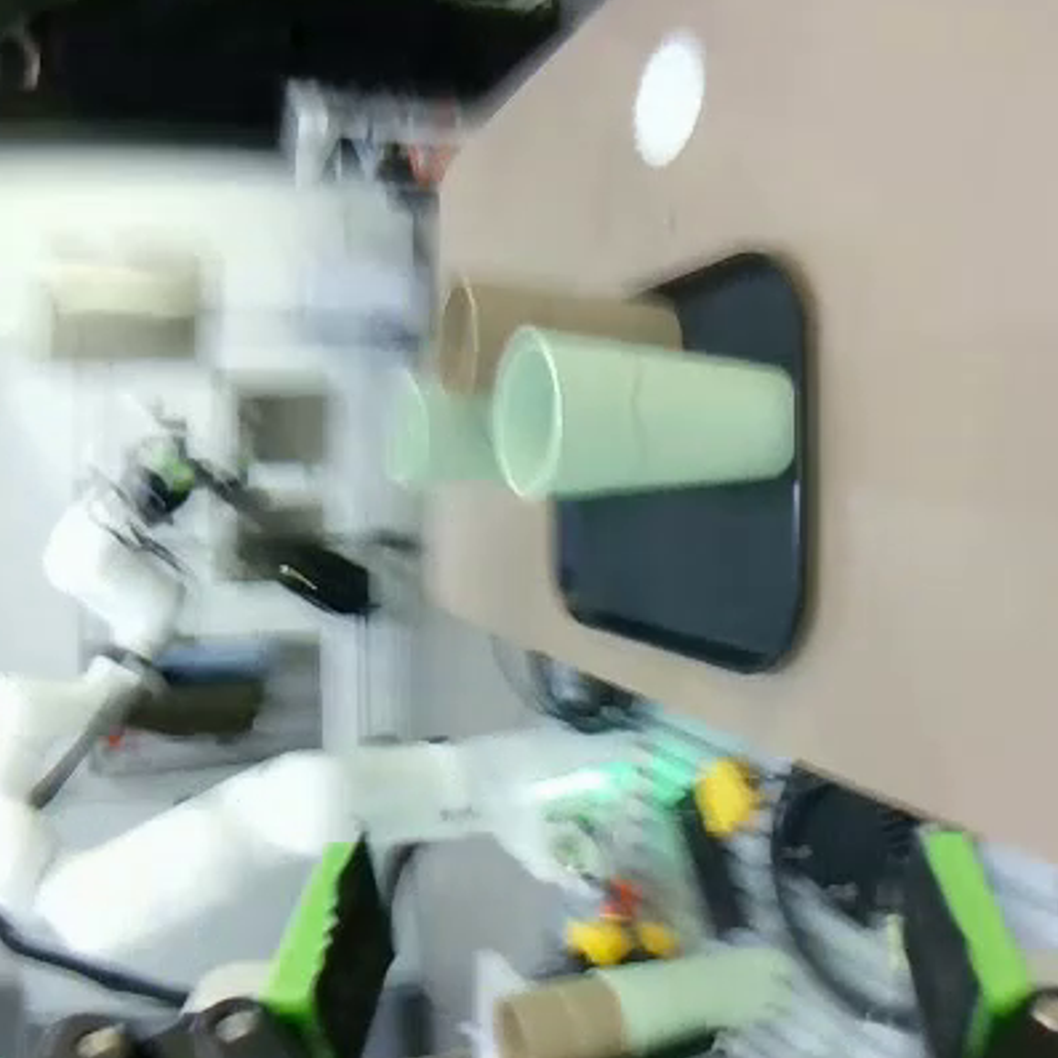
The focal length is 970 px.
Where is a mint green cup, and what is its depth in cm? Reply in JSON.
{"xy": [595, 417], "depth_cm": 47.5}
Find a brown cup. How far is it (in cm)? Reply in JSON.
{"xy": [481, 313], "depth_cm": 57.3}
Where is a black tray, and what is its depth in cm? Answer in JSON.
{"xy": [688, 571], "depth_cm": 67.1}
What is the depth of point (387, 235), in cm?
418.7
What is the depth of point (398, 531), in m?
4.364
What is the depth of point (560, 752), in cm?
107.6
